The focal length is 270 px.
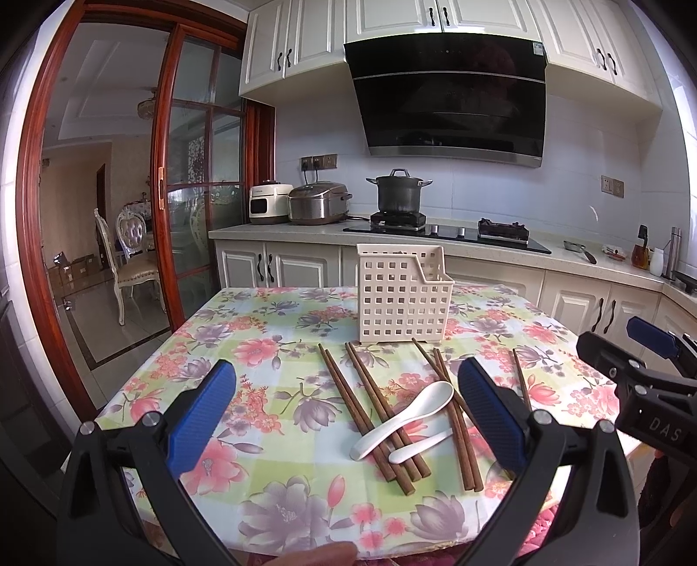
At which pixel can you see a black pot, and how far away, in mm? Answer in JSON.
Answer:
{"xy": [399, 192], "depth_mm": 1060}

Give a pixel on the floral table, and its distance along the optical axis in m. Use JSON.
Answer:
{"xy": [262, 362], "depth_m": 0.372}

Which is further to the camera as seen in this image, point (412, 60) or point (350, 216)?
point (350, 216)

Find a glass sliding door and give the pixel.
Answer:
(196, 196)

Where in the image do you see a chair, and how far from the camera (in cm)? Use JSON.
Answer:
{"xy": [131, 266], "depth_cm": 207.4}

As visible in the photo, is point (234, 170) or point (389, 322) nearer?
point (389, 322)

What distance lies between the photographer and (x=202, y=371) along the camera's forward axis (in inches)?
13.30

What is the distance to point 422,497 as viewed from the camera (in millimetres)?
173

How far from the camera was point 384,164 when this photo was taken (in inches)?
54.50

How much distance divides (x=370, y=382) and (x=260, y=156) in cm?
177.9

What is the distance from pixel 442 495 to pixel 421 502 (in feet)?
0.068

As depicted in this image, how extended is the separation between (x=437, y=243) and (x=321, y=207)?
2.093ft

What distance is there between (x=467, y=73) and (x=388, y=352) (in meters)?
1.184

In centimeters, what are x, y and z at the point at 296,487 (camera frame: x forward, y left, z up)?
(18.6, 4.5, -17.8)

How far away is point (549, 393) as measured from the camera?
0.272 meters

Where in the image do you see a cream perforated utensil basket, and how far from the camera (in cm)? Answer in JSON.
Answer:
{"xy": [403, 298], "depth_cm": 39.8}

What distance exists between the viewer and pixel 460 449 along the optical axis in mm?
213

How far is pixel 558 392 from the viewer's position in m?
0.269

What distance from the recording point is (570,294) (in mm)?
684

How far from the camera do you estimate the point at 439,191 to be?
1.308m

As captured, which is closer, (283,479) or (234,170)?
(283,479)

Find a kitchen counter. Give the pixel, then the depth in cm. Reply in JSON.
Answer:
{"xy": [501, 253], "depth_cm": 74.4}

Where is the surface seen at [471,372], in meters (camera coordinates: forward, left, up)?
(0.098, -0.051, -0.035)
